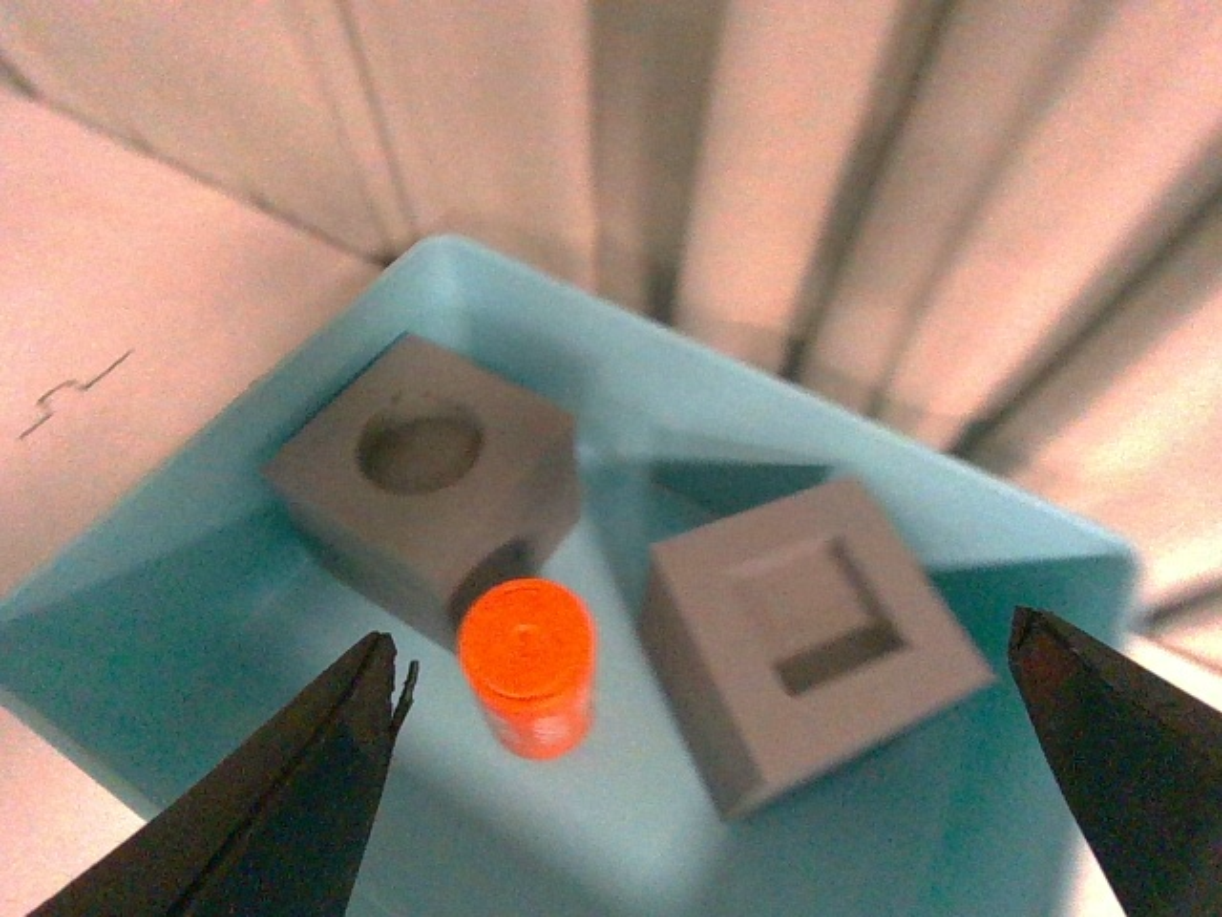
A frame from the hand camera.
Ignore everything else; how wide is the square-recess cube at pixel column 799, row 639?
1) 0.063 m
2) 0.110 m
2
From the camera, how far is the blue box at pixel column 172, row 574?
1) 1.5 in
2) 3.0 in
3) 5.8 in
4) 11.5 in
4
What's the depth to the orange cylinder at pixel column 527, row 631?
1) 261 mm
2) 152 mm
1
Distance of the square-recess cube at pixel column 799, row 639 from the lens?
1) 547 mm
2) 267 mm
2
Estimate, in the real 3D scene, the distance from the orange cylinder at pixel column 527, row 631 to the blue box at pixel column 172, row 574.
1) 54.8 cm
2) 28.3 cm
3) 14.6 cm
3
